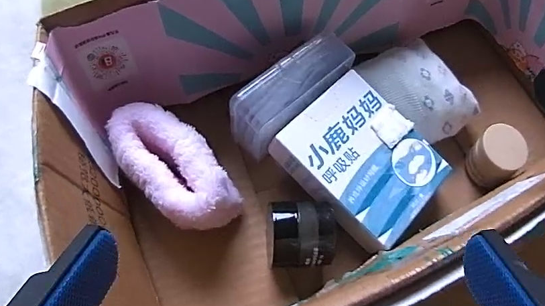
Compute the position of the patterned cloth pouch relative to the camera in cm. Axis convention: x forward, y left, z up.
(24.2, -8.1, 1.3)

